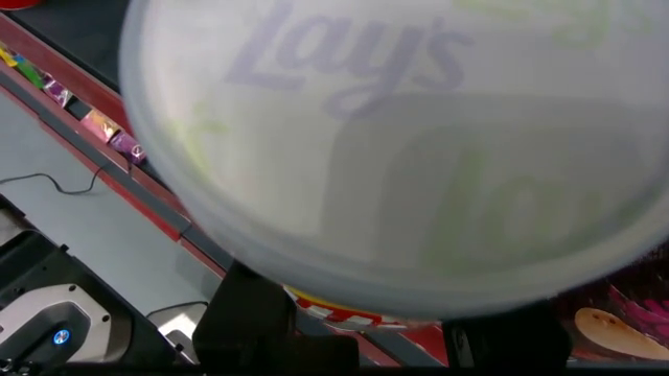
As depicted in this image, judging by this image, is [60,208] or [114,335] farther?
[60,208]

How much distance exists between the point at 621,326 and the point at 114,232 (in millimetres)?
1410

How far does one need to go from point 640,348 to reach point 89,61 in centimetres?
55.9

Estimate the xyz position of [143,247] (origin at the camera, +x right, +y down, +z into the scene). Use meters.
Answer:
(-0.657, 0.196, 1.196)

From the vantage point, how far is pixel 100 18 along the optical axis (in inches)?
17.60

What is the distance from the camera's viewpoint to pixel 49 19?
0.444 metres

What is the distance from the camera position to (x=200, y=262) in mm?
1156

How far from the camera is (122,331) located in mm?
389

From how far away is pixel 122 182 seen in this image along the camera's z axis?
4.099 feet

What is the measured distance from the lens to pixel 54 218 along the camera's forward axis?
4.204ft

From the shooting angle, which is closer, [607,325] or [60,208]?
[607,325]

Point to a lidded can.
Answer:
(397, 146)

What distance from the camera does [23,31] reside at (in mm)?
433

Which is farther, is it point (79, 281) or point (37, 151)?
point (37, 151)

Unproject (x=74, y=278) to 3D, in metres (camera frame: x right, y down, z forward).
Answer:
(-0.311, 0.105, 0.413)

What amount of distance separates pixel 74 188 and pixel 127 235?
1.093ft

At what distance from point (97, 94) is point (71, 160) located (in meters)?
1.255

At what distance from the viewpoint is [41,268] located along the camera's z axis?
1.366ft
